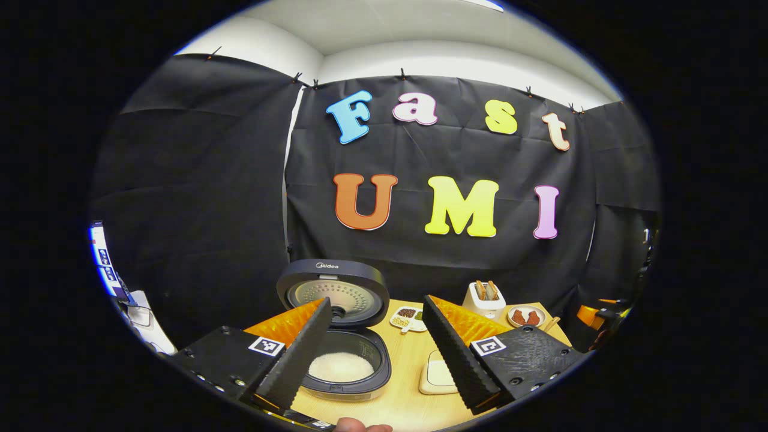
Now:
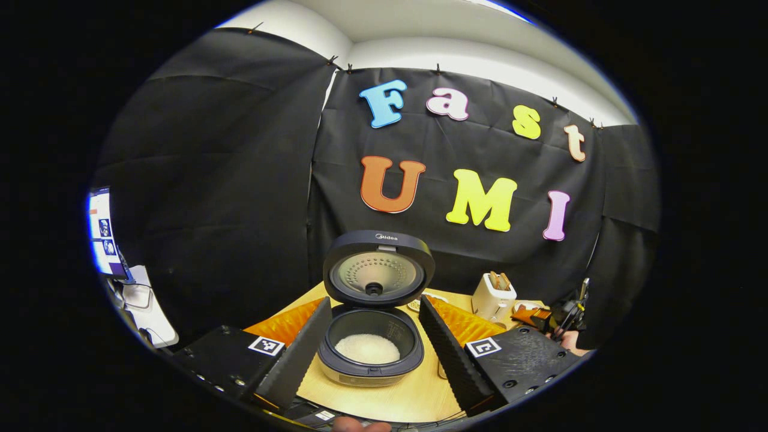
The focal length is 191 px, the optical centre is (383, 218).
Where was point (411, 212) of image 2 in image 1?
[388, 227]
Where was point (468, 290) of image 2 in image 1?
[457, 301]
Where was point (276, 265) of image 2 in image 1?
[264, 288]
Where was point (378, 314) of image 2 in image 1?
[346, 335]
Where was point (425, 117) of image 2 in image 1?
[393, 127]
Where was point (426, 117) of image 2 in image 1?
[394, 126]
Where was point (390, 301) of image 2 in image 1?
[357, 322]
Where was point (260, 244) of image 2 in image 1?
[244, 269]
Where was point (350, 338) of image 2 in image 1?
[325, 357]
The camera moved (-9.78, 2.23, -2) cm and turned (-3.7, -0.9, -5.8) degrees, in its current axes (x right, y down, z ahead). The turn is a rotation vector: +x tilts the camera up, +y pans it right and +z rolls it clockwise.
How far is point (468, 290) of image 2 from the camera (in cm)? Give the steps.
Match in image 1: (457, 301)
Lens distortion: too large to triangulate
Estimated depth ~ 86.2 cm
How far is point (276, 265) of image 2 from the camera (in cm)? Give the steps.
Match in image 1: (264, 288)
Lens distortion: too large to triangulate
Estimated depth ~ 83.2 cm
